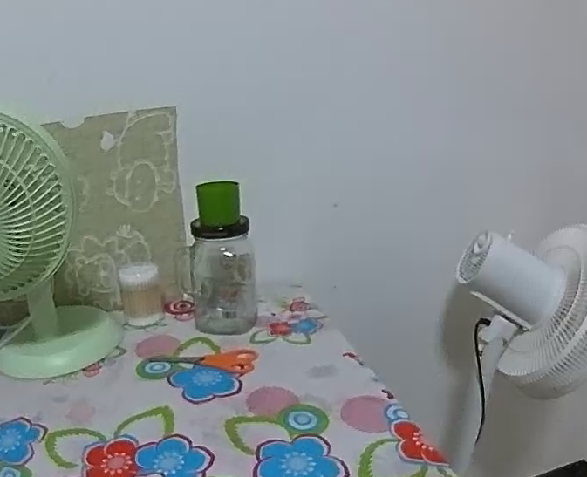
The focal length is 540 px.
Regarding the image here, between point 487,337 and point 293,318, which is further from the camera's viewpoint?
point 487,337

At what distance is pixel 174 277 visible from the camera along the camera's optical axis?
768mm

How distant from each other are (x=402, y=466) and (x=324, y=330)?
0.27 m

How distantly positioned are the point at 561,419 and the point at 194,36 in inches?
45.10

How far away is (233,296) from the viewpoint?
0.65 metres

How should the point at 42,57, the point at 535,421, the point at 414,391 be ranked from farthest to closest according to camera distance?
the point at 535,421
the point at 414,391
the point at 42,57

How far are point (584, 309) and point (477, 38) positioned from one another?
0.45 metres

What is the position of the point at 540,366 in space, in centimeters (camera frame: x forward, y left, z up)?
(71.6, -36.7, -16.9)

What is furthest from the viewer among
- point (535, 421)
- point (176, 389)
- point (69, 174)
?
point (535, 421)

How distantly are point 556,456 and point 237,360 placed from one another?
104.8cm

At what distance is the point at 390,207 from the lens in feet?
2.77

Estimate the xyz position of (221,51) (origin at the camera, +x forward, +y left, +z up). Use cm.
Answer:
(70.7, 9.2, 26.1)

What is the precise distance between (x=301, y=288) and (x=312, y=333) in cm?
15.2

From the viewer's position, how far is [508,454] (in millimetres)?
1144

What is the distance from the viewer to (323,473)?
16.22 inches

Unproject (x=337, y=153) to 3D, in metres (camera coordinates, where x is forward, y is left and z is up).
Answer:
(0.796, -0.065, 0.129)

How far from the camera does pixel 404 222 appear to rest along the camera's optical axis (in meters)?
0.86

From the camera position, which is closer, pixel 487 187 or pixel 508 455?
pixel 487 187

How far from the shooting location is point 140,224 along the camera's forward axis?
0.73 m

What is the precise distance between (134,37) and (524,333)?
70.3 cm

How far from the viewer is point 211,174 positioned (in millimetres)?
748

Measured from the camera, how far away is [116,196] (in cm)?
71.3

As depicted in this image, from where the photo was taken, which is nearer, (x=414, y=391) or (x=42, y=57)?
(x=42, y=57)
